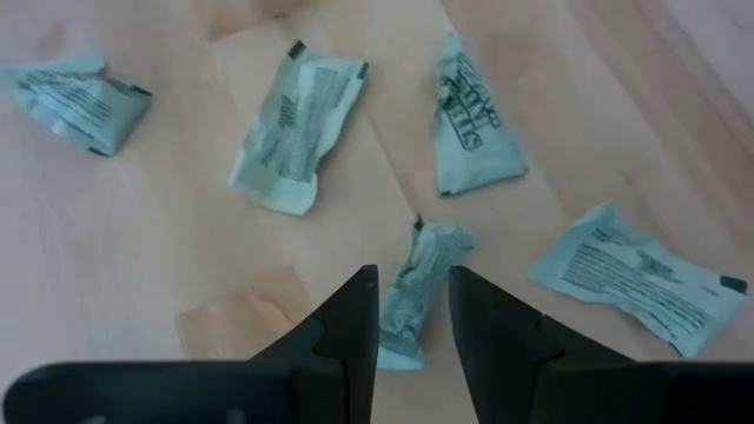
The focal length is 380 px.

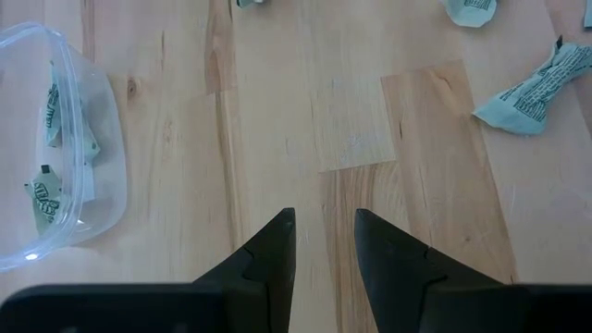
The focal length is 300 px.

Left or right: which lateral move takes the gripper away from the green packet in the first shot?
Right.

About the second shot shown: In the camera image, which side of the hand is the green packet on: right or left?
Left.

